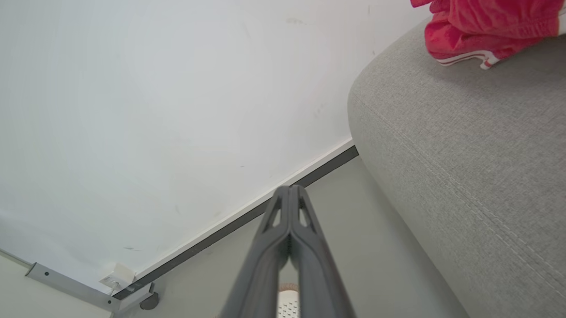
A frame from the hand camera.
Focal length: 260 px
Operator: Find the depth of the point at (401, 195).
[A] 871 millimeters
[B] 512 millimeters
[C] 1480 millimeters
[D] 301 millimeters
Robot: D
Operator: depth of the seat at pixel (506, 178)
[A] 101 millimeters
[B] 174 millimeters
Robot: B
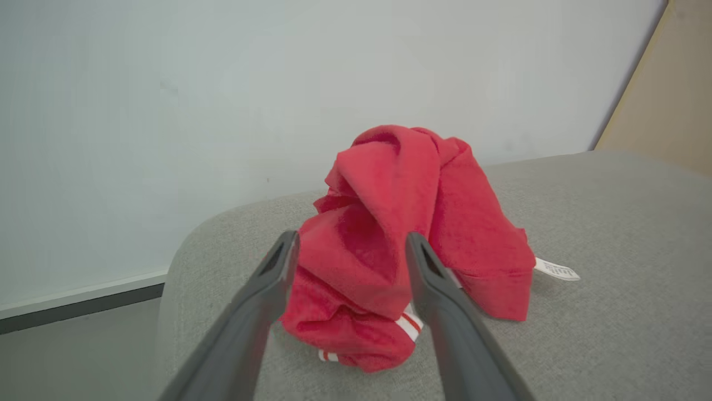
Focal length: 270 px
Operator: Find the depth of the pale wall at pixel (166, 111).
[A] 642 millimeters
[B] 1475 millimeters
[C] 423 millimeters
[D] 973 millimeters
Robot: C
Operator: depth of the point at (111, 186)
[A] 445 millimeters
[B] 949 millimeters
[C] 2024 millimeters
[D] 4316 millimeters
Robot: A
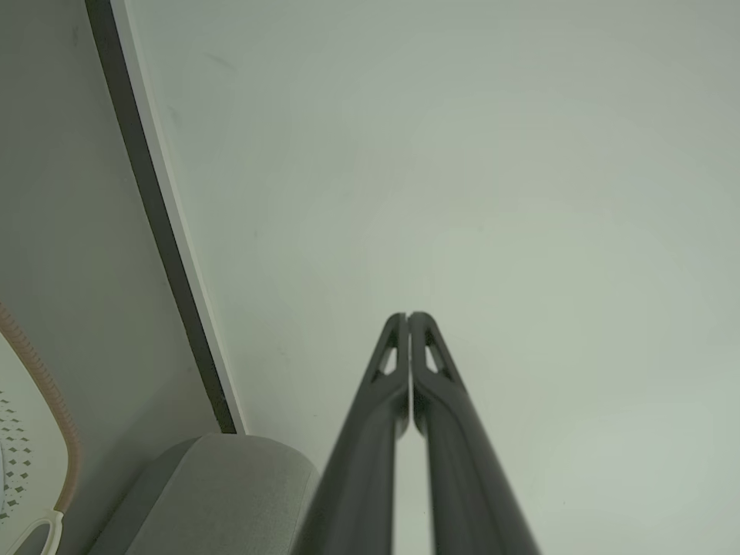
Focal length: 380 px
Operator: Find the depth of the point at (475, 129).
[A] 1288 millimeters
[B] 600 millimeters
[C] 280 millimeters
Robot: B
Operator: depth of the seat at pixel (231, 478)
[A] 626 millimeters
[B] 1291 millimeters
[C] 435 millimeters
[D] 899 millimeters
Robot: A
